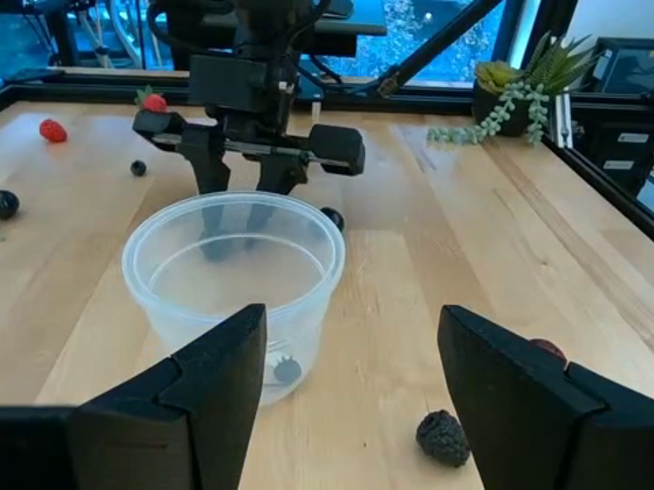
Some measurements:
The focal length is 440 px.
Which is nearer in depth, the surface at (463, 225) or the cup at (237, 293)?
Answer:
the cup at (237, 293)
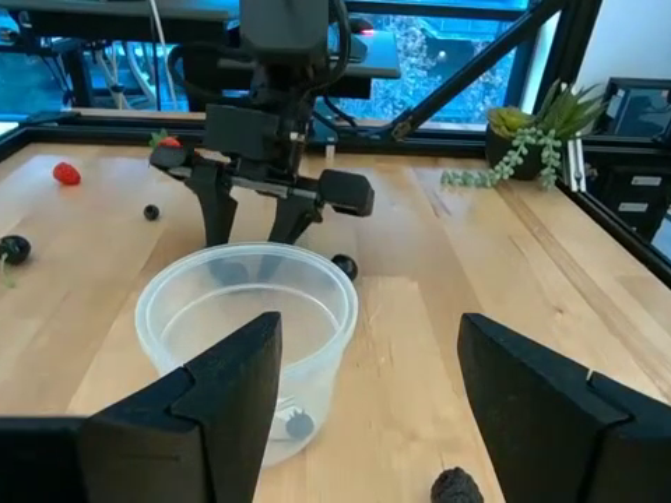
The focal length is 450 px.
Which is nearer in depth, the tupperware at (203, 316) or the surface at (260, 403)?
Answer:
the surface at (260, 403)
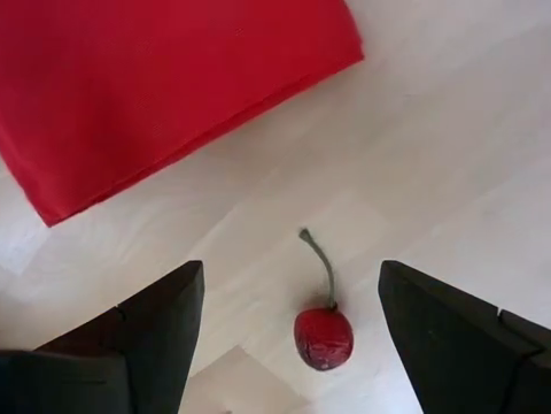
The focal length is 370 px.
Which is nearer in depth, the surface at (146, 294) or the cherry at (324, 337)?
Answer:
the surface at (146, 294)
